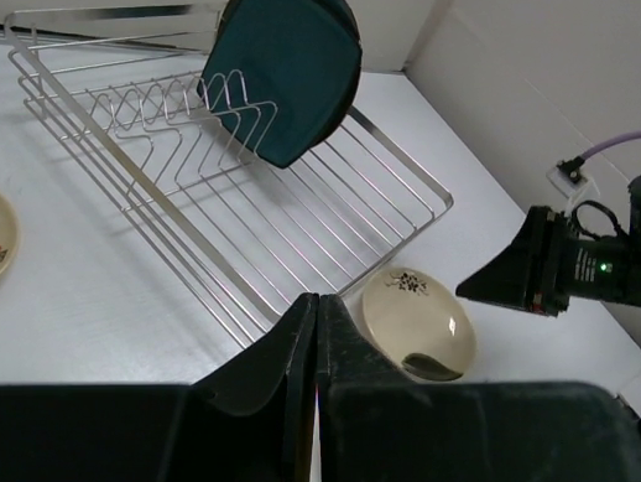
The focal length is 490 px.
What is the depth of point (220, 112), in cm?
60.1
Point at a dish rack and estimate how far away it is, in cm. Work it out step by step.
Pixel: (254, 234)
Opposite edges: (103, 8), (356, 282)
Size in the image = √((356 - 103)² + (282 - 8)²) = 373 px
Physical size ≈ 41.2 cm
Distance from the camera = focal length × physical size / size in the image = 490 × 41.2 / 373 = 54.1 cm
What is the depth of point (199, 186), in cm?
56.4
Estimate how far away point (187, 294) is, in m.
0.467
